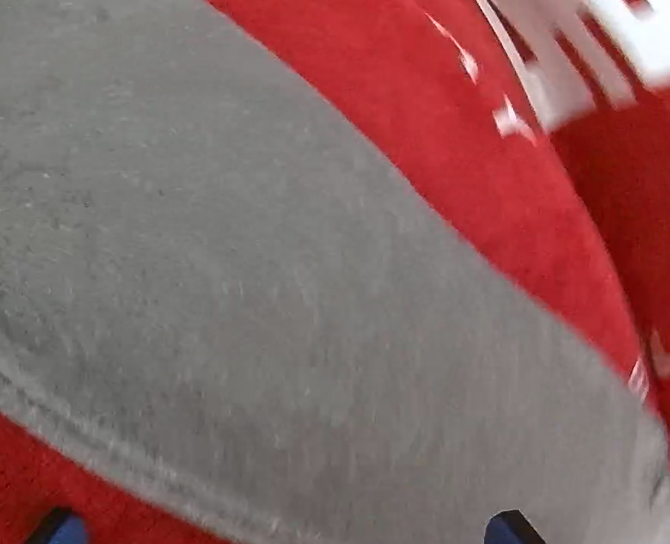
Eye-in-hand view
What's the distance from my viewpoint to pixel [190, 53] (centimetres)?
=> About 13 cm from the camera.
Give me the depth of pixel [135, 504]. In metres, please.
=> It's roughly 0.09 m from the lens.
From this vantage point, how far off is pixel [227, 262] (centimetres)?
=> Pixel [227, 262] sits about 12 cm away.
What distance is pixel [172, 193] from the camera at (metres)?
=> I'd estimate 0.12 m.
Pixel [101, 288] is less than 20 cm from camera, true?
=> Yes
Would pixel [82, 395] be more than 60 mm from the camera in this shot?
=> Yes
